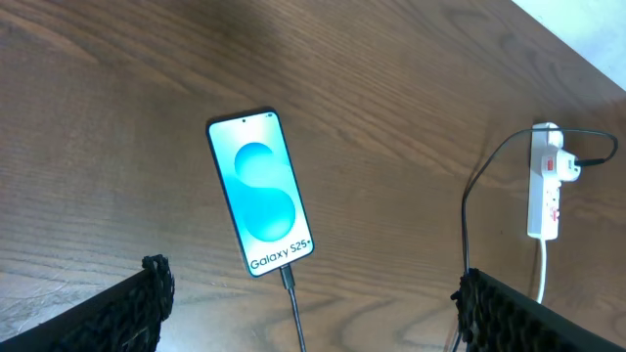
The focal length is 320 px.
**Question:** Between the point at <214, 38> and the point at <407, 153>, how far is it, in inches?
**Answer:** Approximately 10.6 inches

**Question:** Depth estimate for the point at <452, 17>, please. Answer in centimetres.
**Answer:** Approximately 48.4 centimetres

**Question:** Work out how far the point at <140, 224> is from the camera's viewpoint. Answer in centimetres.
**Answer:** Approximately 27.3 centimetres

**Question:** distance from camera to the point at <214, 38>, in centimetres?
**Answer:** Approximately 31.1 centimetres

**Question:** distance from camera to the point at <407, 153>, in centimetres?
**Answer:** Approximately 42.5 centimetres

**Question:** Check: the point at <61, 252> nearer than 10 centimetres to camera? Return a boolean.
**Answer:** False

